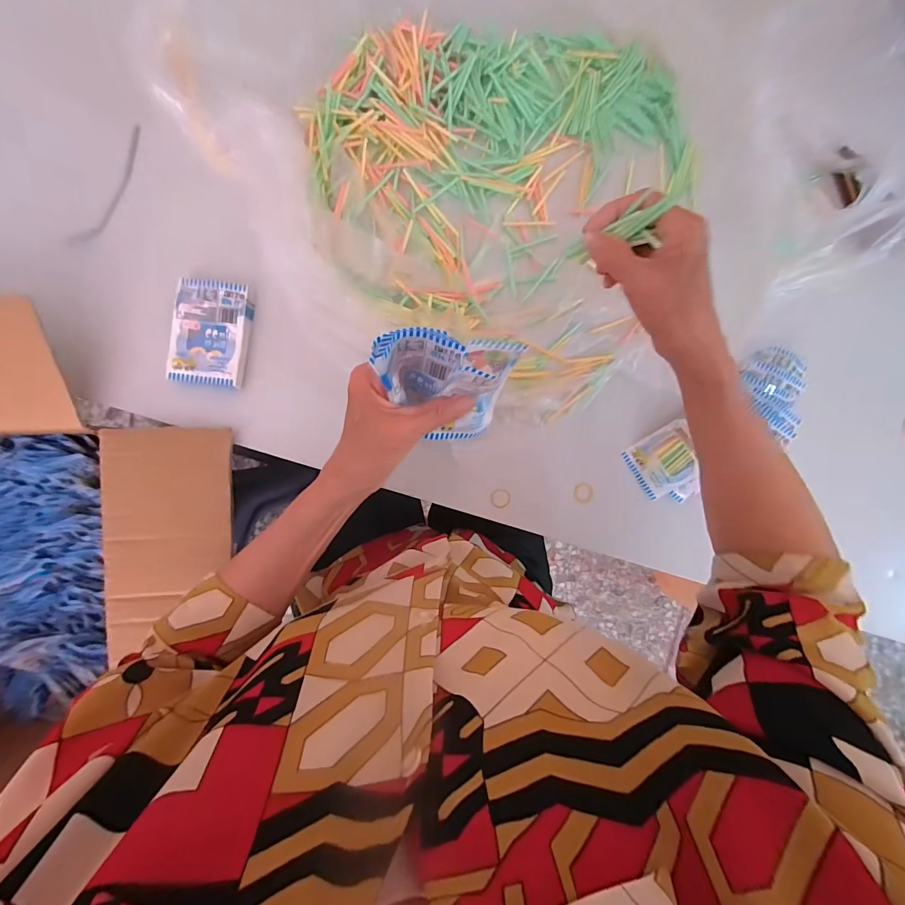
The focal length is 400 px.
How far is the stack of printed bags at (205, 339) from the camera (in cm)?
39.8
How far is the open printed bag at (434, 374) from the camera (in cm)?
28.6
